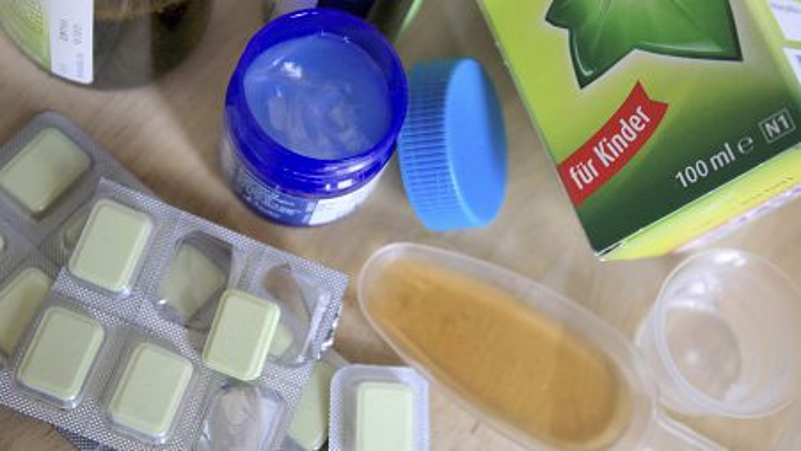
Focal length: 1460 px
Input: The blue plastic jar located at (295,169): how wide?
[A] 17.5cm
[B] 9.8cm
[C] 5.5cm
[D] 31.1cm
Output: [C]
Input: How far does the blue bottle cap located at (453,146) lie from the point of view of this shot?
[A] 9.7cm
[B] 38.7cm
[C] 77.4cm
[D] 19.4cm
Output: [B]
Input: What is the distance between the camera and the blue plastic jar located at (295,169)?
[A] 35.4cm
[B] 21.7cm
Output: [A]
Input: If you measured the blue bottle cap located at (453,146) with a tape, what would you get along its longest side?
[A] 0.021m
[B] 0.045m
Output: [B]
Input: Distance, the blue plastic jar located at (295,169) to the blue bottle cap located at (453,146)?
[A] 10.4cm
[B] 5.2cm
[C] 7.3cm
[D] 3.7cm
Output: [B]
